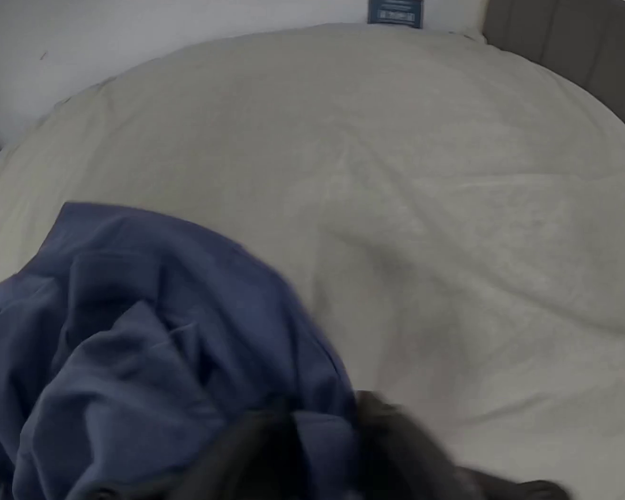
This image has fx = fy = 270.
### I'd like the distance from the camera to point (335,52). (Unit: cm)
It's 35.6 centimetres away.

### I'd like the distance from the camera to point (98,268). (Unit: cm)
It's 13.0 centimetres away.

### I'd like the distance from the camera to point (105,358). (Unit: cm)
It's 10.2 centimetres away.

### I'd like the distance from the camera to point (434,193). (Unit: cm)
It's 15.9 centimetres away.

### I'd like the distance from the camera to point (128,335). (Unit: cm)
It's 11.0 centimetres away.

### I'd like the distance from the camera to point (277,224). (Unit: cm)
It's 15.5 centimetres away.

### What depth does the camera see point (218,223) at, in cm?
Around 16.0 centimetres.

